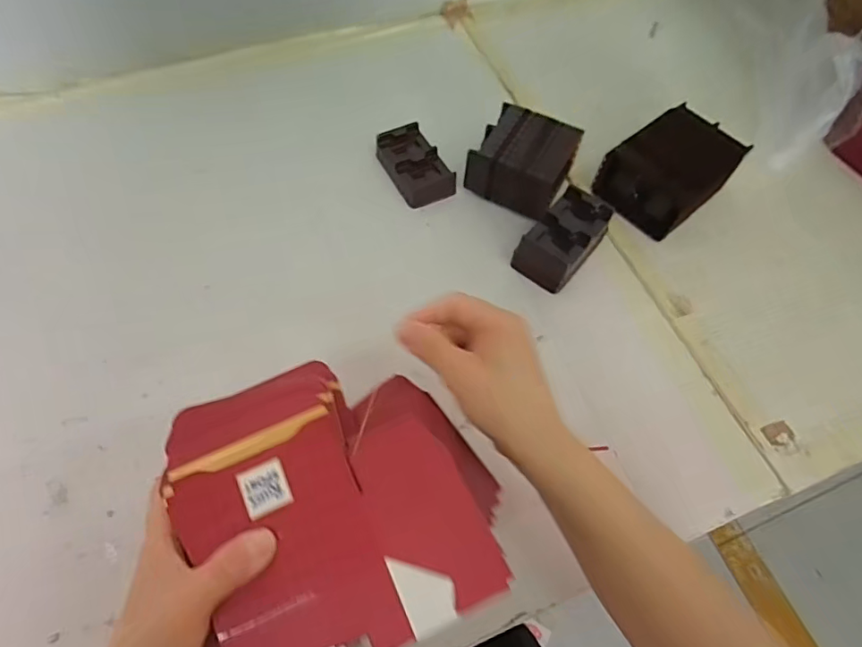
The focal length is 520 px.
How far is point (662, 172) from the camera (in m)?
0.523
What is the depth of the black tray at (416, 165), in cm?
56.1
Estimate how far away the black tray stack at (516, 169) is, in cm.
54.6
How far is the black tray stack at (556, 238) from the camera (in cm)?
50.9
